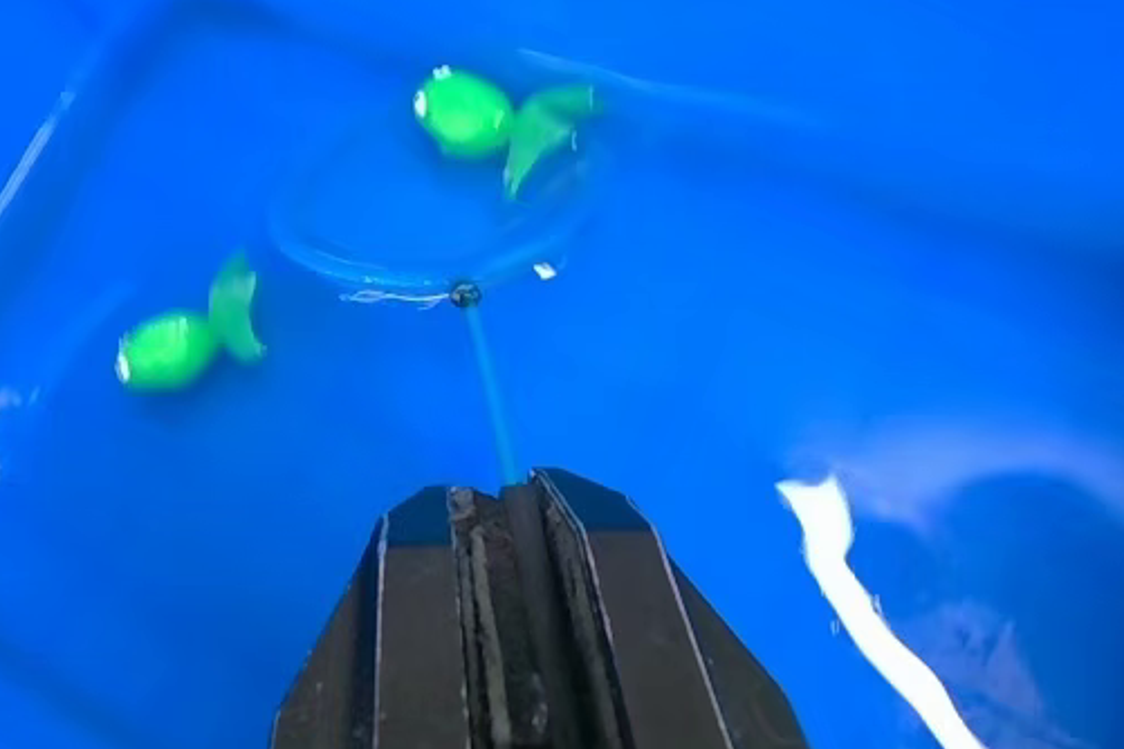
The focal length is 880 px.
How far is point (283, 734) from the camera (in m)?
0.06
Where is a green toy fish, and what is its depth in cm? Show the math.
Position in the image: (173, 348)
Opposite edges: (135, 389), (251, 304)
Apparent span = √((251 - 135)² + (389 - 304)²) = 144 px
Real span ≈ 2.8 cm
Distance = focal length × real span / apparent span = 880 × 2.8 / 144 = 17.1 cm
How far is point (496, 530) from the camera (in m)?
0.08
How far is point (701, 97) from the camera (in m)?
0.15
